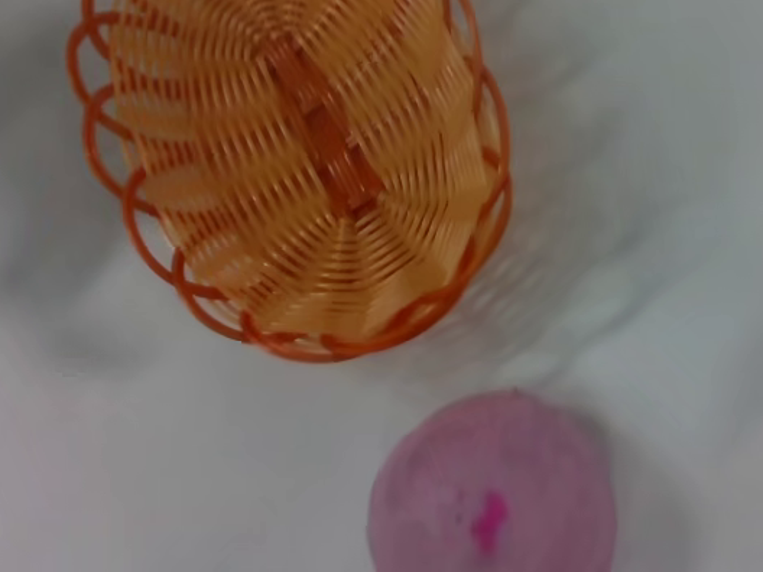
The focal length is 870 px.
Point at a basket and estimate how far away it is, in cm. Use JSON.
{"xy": [302, 109], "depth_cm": 29.6}
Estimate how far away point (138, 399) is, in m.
0.288
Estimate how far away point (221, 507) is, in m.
0.272
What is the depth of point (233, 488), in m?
0.273
